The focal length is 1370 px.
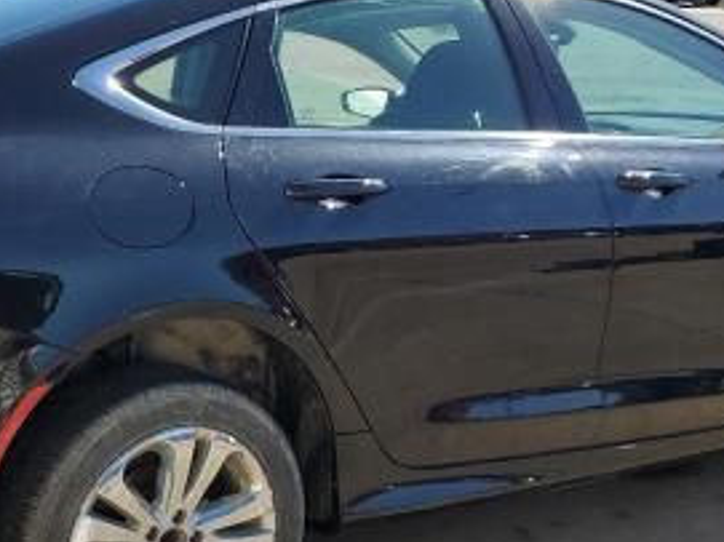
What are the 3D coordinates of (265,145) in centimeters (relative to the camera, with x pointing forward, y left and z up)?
(304, 21, 28)

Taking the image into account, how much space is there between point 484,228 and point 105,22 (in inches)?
40.4

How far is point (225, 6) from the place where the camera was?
316 centimetres

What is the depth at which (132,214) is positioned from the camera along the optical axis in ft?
9.16

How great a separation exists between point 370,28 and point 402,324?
79 cm

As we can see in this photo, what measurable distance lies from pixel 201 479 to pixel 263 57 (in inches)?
38.5

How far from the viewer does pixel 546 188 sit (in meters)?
3.49

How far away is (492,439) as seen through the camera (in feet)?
11.4

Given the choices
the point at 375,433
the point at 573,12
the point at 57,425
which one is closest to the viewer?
the point at 57,425

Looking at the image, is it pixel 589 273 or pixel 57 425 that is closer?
pixel 57 425

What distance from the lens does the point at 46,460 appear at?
268 cm

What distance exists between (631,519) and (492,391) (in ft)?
3.06

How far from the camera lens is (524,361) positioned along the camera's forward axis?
3.49 metres

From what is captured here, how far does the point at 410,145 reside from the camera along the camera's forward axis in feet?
10.9

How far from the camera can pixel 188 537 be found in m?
2.93

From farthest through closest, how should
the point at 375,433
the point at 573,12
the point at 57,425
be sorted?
the point at 573,12
the point at 375,433
the point at 57,425

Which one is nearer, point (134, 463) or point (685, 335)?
point (134, 463)

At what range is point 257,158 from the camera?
3.01 m

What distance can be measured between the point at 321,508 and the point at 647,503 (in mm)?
1366

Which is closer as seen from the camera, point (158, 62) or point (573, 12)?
point (158, 62)

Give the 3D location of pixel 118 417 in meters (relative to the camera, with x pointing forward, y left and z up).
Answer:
(2.74, 0.49, -0.30)

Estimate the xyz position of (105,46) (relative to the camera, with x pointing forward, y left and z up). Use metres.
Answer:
(2.97, 0.56, 0.49)

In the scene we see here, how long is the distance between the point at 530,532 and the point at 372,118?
138 cm
